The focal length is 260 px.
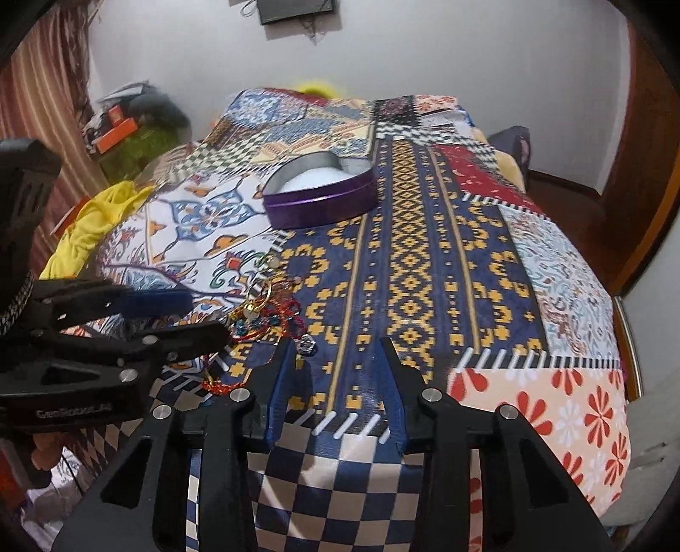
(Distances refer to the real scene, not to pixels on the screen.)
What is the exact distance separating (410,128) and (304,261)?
0.335 meters

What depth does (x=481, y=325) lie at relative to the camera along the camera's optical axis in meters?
0.128

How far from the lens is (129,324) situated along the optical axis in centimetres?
14.5

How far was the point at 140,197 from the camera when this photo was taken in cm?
50.2

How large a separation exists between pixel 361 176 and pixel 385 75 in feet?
4.385

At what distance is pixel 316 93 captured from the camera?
1.194m

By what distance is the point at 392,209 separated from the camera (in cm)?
21.4

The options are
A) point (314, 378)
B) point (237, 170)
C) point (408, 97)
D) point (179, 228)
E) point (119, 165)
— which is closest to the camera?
point (314, 378)

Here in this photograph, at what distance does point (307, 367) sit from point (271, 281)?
7.3 cm

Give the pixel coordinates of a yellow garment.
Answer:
(89, 225)

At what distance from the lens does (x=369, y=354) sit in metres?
0.131

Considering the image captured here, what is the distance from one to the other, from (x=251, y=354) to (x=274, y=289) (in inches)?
1.96

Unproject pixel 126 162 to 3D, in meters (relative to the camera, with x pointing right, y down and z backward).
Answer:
(-1.269, -0.733, -1.137)

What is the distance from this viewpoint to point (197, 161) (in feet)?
1.540

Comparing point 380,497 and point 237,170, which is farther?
point 237,170

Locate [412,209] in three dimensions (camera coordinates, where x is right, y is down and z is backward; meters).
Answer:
(0.069, -0.060, -0.209)

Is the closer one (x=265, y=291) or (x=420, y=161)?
(x=265, y=291)

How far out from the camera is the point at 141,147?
1153 mm
